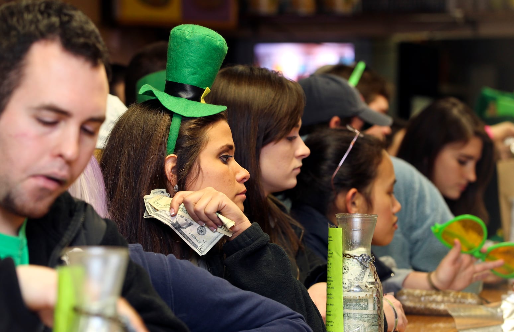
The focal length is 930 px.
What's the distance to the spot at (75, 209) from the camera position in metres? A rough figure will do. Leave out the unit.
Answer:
1.2
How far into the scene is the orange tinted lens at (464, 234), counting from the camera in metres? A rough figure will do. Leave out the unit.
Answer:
1.8
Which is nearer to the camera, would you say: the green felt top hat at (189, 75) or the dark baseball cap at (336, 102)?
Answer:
green felt top hat
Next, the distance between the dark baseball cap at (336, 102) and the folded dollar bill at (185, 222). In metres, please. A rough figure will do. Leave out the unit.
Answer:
0.8
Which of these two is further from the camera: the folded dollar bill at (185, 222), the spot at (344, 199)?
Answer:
spot at (344, 199)
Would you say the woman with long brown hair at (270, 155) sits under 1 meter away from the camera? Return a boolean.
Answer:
false
